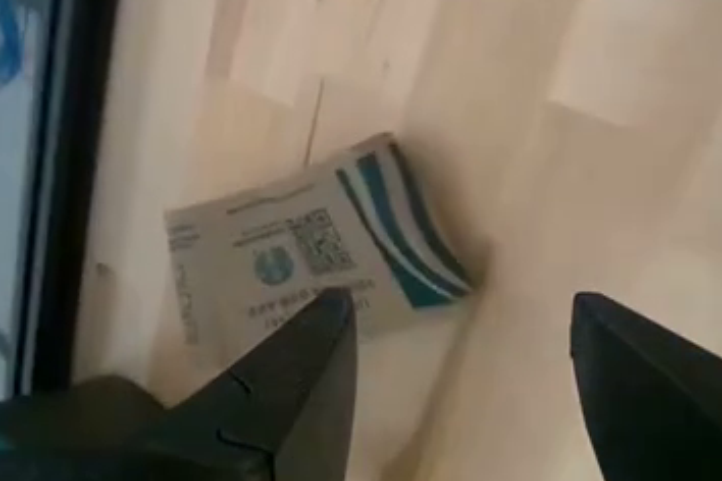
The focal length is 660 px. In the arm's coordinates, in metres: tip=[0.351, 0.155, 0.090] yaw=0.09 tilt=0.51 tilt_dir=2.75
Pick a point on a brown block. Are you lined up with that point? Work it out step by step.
Brown block: at (321, 239)
Where the gripper would land: (592, 245)
Error right in the image ≈ -0.082 m
Error up in the image ≈ -0.002 m
Image right, in the arm's axes = (cos(yaw), sin(yaw)) = (cos(0.09), sin(0.09)) = (0.996, 0.090)
Image up, in the arm's axes = (-sin(yaw), cos(yaw)) = (-0.090, 0.996)
Move = error right × image right + error up × image up = -0.082 × (0.996, 0.090) + (-0.002) × (-0.090, 0.996) = (-0.081, -0.009) m
New position = tip + move = (0.351, 0.155) + (-0.081, -0.009) = (0.270, 0.146) m
Distance to move = √((-0.081)² + (-0.009)²) = 0.081 m
Lined up (within 0.02 m)? 0.081 ≥ 0.02, so no
